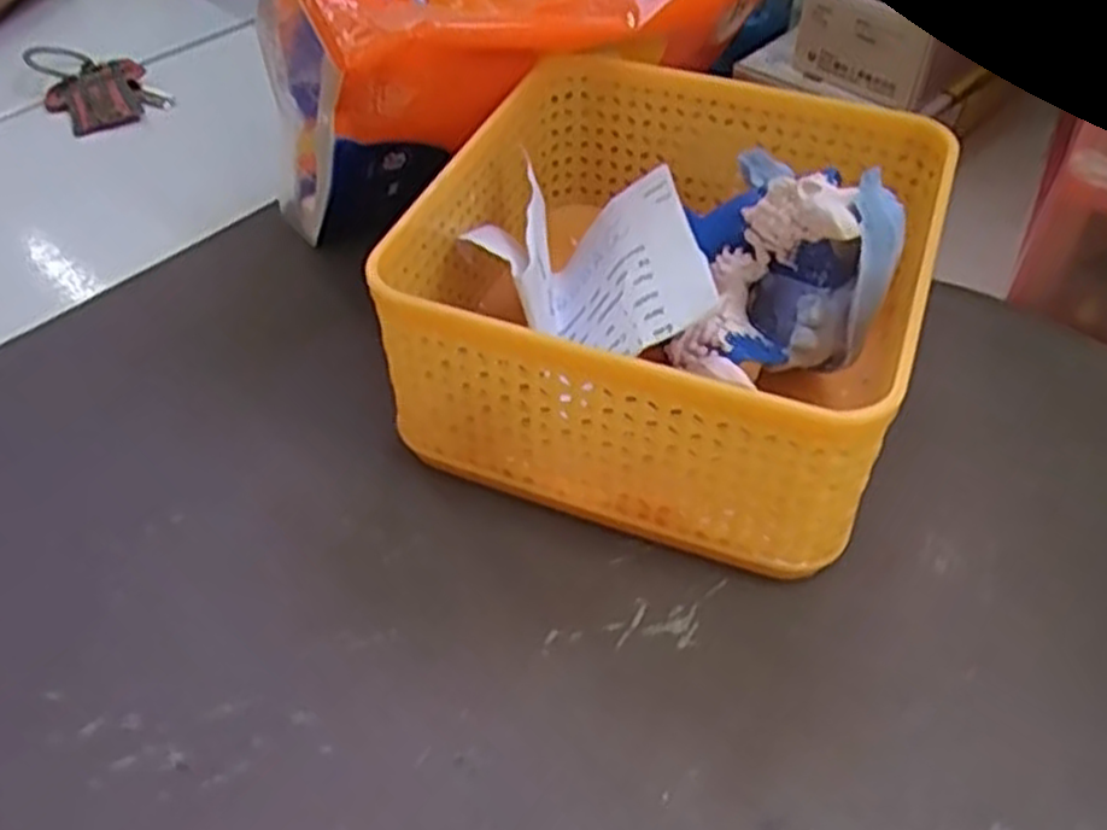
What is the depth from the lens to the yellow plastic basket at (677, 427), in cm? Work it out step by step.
Edges: (372, 249), (909, 383)
True size across the line of sight ≈ 15.9 cm
Size in the image = √((909 − 372)² + (383 − 249)²) = 553 px
Focal length ≈ 930 px
Depth = focal length × true size ÷ size in the image = 930 × 15.9 ÷ 553 = 26.7 cm
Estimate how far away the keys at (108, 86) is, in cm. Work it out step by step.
Edges: (23, 53), (174, 103)
True size across the line of sight ≈ 7.2 cm
Size in the image = √((174 − 23)² + (103 − 53)²) = 159 px
Depth = focal length × true size ÷ size in the image = 930 × 7.2 ÷ 159 = 42.1 cm
